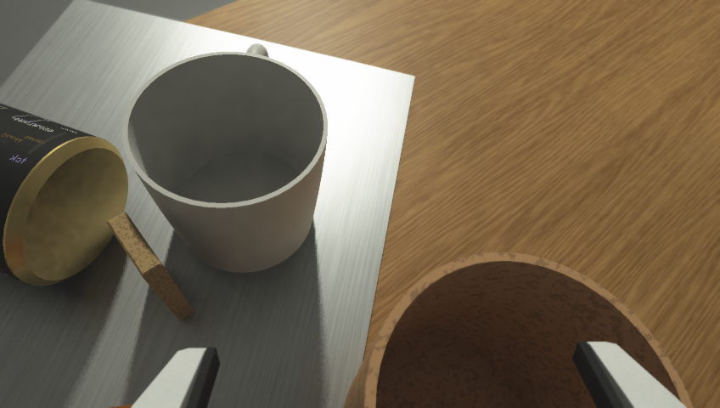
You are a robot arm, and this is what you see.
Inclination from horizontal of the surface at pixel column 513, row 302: 89°
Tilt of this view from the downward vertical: 30°
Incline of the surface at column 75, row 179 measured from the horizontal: 90°
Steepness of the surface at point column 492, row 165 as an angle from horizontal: 0°
